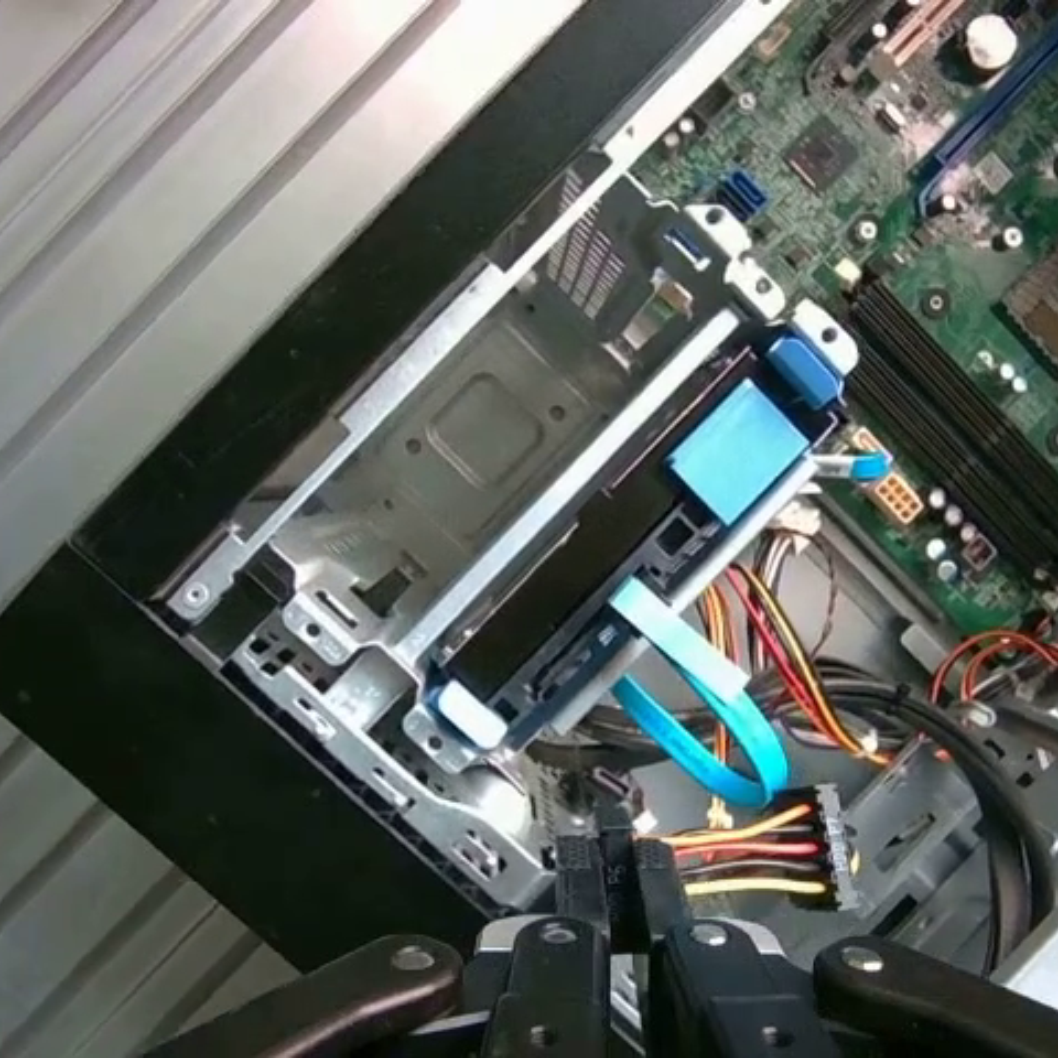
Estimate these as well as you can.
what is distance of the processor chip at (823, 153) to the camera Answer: 0.327 m
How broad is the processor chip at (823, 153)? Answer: 0.023 m
